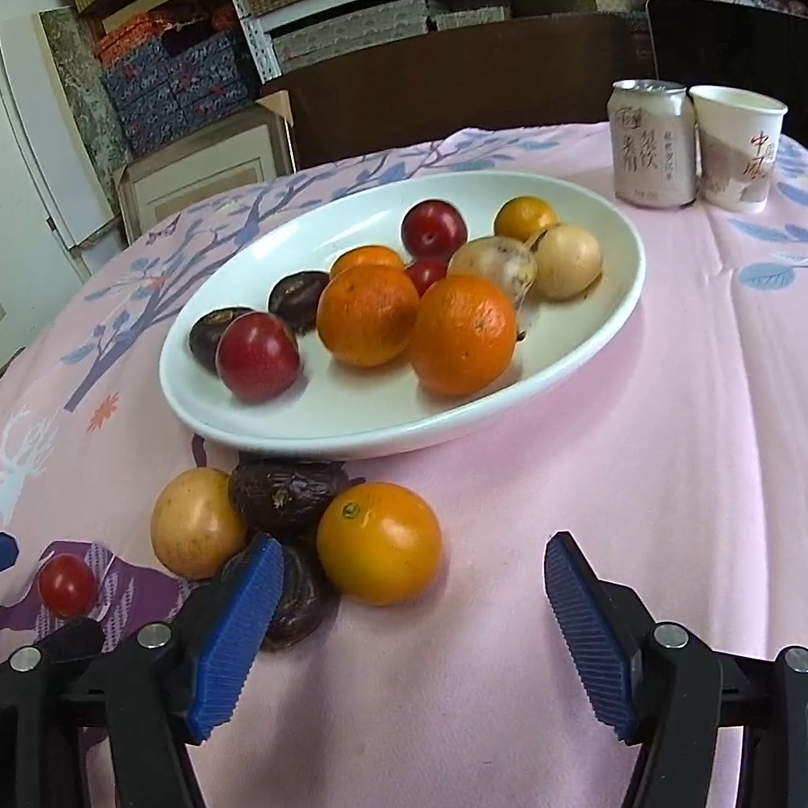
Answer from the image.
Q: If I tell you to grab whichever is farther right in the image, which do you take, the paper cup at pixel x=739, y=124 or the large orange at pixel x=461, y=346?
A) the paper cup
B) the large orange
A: A)
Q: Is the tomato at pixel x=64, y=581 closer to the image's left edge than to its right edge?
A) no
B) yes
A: B)
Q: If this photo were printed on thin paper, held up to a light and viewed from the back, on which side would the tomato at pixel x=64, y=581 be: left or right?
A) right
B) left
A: A)
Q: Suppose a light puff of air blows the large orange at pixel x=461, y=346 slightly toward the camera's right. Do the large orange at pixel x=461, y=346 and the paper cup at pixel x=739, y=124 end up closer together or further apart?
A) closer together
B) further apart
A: A)
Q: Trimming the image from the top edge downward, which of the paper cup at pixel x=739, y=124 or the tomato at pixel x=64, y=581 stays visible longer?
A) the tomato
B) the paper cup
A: A)
